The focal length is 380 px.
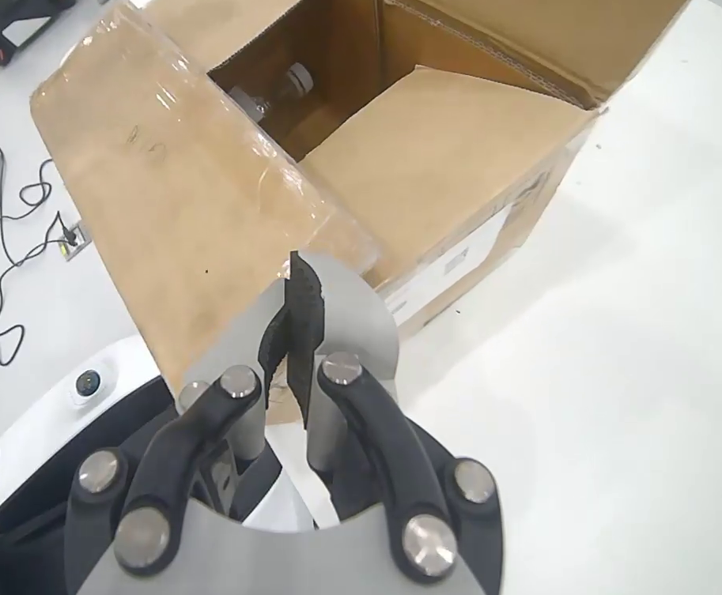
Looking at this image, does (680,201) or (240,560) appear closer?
(240,560)

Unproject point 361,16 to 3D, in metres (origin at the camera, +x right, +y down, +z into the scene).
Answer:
(0.001, -0.191, 0.248)

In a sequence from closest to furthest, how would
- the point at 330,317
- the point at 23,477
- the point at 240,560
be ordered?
1. the point at 240,560
2. the point at 330,317
3. the point at 23,477

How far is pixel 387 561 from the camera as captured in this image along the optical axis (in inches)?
2.30

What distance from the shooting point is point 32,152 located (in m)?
1.28

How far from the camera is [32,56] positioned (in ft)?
4.82

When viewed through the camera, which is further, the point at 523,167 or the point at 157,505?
the point at 523,167

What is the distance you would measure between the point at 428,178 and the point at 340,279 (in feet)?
0.36

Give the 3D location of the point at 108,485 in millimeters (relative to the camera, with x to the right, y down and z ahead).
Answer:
(-44, 33, 60)

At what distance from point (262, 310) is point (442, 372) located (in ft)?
0.74

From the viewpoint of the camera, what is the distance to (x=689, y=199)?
0.32 meters

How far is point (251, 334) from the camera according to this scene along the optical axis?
10.0 cm

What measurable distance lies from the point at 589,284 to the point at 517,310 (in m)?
0.06

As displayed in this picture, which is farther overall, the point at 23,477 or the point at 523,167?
the point at 23,477

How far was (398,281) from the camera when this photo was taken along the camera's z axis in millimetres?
179

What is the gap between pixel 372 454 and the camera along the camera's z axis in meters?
0.07

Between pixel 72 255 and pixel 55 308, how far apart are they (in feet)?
0.61

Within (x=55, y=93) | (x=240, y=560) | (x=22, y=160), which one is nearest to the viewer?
(x=240, y=560)

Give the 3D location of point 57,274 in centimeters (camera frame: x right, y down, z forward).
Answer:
(-101.2, -7.3, 110.1)

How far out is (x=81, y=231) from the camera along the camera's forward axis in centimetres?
114.1

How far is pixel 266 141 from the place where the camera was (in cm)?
18.5

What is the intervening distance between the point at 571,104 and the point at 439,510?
19.3 cm

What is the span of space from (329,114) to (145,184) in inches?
8.98
